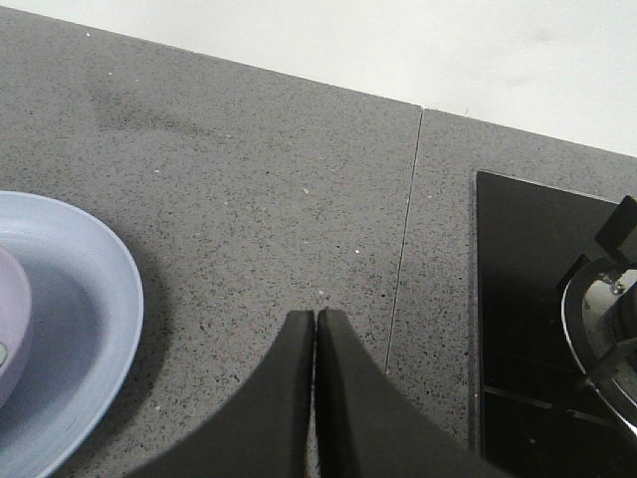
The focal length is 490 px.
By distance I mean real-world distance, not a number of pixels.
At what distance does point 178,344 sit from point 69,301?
72 mm

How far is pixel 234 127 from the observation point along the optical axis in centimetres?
47.0

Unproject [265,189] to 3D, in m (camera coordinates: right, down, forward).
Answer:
(-0.046, -0.027, 0.414)

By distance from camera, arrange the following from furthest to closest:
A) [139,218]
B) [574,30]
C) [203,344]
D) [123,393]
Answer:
1. [574,30]
2. [139,218]
3. [203,344]
4. [123,393]

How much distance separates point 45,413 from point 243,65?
0.41 meters

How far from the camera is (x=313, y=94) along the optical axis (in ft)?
1.75

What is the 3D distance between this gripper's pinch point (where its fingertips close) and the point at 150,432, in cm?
18.7

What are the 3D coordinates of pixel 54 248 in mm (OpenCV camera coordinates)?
(-173, 18, 323)

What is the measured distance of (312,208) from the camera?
15.93 inches

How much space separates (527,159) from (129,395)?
0.42m

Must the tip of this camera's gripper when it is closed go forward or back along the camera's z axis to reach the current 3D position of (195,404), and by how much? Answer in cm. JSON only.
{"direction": "forward", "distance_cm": 15.5}

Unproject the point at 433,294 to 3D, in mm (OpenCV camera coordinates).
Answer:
(82, 53, 357)

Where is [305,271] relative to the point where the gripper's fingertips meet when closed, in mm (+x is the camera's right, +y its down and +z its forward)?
(-11, 6, 235)

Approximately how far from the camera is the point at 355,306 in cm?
33.9

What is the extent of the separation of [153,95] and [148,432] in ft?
1.11

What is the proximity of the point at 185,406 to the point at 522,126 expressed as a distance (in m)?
0.44

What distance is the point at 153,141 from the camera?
439 millimetres

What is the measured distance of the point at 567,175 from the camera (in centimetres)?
48.7

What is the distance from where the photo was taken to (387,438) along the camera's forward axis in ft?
0.22

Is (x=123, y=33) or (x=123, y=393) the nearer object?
(x=123, y=393)

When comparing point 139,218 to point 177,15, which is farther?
point 177,15

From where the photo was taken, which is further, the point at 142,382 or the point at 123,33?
the point at 123,33

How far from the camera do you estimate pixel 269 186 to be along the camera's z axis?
1.367 ft

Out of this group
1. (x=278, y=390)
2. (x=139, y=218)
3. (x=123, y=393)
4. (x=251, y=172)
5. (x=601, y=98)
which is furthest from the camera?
(x=601, y=98)

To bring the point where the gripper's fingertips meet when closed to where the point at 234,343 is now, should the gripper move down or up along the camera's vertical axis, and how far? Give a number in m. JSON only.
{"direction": "down", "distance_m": 0.046}

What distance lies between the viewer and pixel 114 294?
11.77 inches

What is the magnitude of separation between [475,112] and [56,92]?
42.4cm
